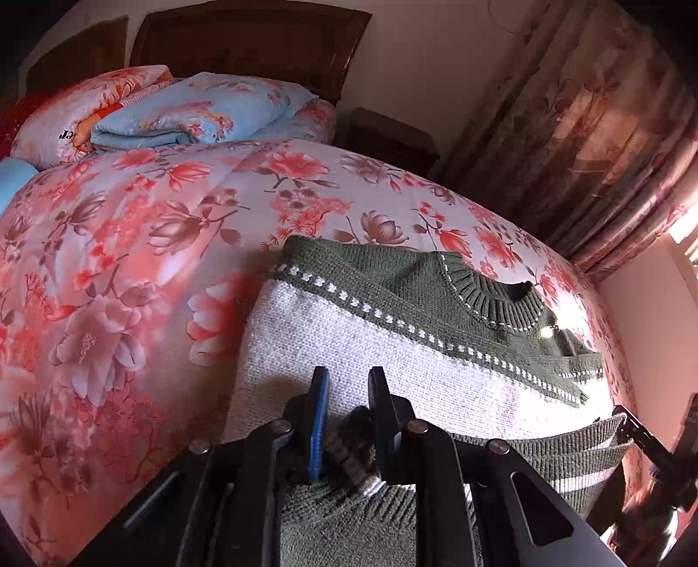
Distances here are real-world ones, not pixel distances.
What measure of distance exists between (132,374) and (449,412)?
0.652ft

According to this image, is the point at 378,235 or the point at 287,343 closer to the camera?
the point at 287,343

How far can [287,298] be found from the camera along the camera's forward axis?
0.516 feet

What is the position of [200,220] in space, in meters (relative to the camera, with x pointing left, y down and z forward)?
(0.126, -0.072, 0.199)

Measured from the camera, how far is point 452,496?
49 millimetres

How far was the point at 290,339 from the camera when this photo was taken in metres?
0.143

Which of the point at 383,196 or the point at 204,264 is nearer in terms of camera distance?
the point at 204,264

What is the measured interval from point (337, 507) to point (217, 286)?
158 millimetres

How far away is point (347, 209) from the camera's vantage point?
0.267 meters

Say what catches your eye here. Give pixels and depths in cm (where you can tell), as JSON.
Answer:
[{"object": "dark wooden headboard", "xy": [244, 44]}, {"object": "floral bedspread", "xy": [130, 262], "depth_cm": 15.4}, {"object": "nightstand", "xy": [389, 135], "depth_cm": 109.8}]

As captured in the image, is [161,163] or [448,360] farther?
[161,163]

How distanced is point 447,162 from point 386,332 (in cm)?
157.5

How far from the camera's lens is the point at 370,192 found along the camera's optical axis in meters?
0.302

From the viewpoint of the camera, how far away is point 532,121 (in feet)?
2.287

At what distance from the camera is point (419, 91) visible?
3.689 ft

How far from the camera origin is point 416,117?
49.97 inches

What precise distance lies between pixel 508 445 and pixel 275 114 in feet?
3.429

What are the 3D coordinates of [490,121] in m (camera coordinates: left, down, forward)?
(-0.715, -0.907, 0.962)
